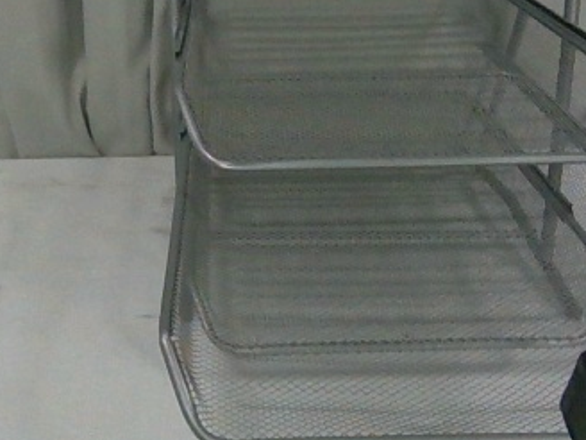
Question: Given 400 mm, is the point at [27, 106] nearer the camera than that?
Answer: No.

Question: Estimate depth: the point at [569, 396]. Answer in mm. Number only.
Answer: 107

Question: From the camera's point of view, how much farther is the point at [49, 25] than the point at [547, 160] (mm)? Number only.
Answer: 221

